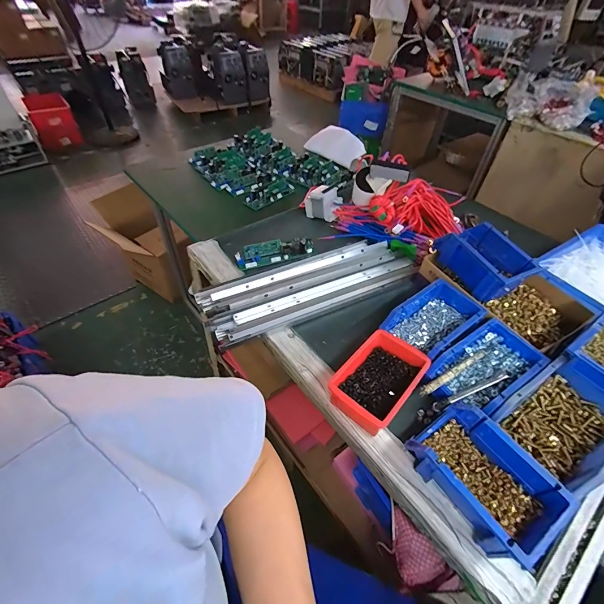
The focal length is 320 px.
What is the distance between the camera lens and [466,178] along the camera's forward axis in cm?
221.8

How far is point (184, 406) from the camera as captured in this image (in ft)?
0.687

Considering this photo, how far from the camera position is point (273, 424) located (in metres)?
0.857

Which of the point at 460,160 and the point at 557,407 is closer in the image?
the point at 557,407

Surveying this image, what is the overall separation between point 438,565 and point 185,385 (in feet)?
1.713

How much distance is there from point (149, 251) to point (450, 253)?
1332 mm

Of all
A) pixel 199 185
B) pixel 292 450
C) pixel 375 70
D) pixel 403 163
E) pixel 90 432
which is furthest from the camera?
pixel 375 70

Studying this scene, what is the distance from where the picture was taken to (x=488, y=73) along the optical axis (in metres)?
1.582

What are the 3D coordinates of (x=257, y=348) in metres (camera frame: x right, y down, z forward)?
(-0.146, 0.151, 1.053)

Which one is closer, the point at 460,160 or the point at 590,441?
the point at 590,441

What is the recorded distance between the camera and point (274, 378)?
3.438 ft

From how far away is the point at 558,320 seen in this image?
0.598 m

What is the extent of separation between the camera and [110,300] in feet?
5.438

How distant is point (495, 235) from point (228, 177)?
0.792m

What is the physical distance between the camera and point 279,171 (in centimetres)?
110.7

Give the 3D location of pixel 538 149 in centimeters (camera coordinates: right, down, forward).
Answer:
(102.1, -66.0, 140.0)

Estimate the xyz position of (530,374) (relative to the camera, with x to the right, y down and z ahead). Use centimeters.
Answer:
(33.2, 10.5, 47.1)

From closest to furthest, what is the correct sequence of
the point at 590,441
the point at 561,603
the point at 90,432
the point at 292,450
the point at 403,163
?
the point at 90,432 → the point at 561,603 → the point at 590,441 → the point at 403,163 → the point at 292,450

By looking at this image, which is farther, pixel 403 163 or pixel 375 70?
pixel 375 70

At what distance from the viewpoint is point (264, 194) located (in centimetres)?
100.3

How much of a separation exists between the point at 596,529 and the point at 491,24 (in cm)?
230.4

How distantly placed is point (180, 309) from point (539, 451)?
1476mm

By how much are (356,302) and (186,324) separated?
1125 mm
